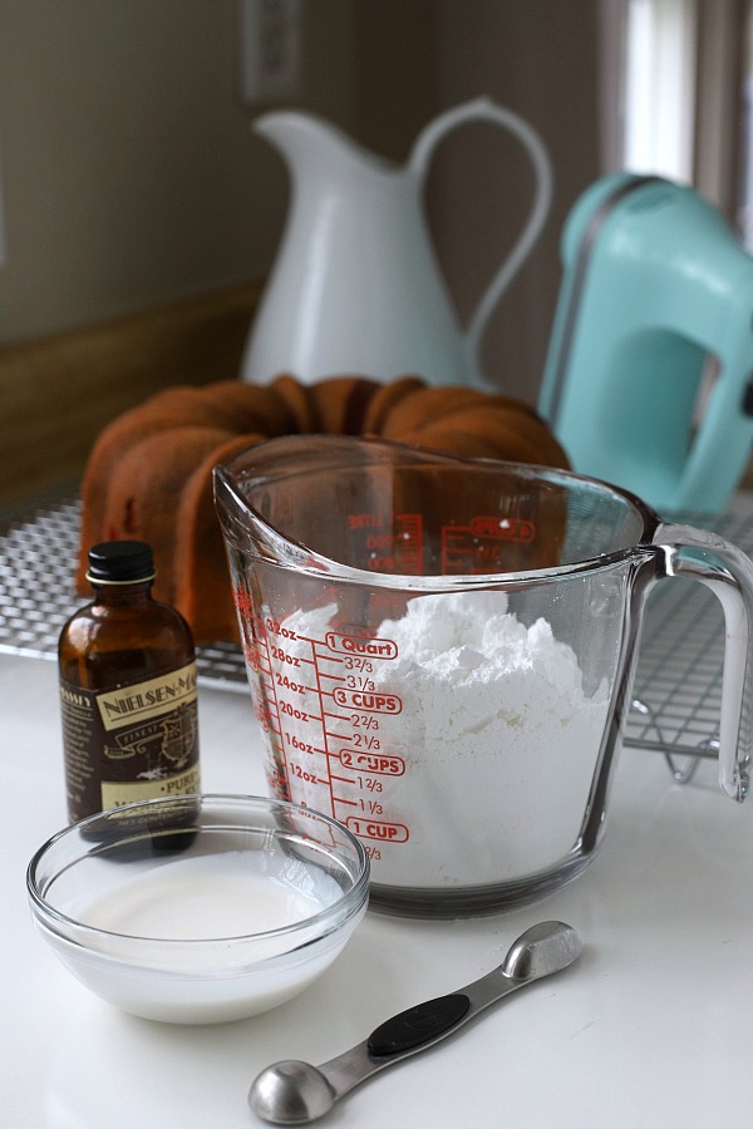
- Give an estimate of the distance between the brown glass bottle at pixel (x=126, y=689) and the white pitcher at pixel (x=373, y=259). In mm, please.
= 576
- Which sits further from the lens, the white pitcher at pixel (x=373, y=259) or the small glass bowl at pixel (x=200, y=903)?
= white pitcher
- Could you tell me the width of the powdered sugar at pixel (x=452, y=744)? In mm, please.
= 104
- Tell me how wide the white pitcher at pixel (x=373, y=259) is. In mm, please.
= 195
